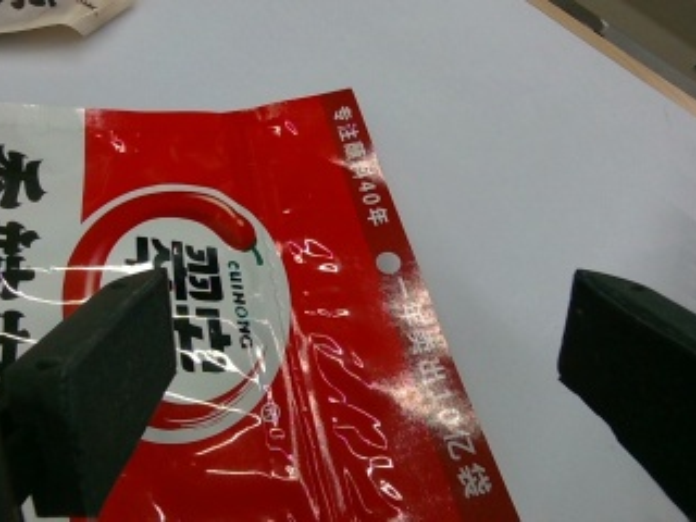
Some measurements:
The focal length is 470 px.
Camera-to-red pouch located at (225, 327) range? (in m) About 0.133 meters.
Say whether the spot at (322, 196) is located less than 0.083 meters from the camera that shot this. No.
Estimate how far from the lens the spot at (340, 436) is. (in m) Somewhere near 0.124 meters.
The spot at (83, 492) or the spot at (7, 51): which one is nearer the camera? That would be the spot at (83, 492).
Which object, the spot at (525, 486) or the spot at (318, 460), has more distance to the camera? The spot at (525, 486) is the more distant one.
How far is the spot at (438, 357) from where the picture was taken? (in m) The spot at (438, 357) sits about 0.138 meters away.
